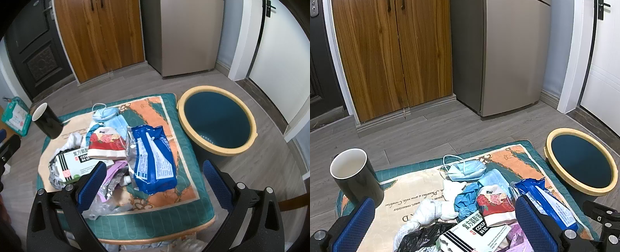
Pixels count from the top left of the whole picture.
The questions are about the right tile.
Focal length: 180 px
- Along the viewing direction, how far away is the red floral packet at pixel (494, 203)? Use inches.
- 11.3 inches
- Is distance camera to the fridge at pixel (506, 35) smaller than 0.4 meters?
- no
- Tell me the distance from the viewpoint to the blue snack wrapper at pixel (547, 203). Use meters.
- 0.297 meters
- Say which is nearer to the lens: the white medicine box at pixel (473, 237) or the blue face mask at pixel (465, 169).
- the white medicine box
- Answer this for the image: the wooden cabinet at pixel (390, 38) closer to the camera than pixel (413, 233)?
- no
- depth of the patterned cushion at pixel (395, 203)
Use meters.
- 0.323 meters
